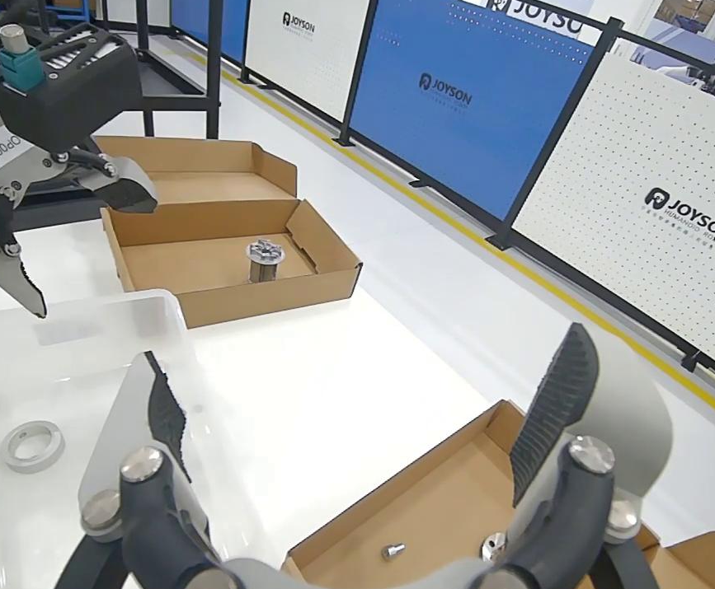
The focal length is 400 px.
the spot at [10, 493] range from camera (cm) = 32.7
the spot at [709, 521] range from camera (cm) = 97.7
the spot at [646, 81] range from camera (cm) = 138.2
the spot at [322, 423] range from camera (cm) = 43.9
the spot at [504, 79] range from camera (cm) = 176.4
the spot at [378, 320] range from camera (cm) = 58.7
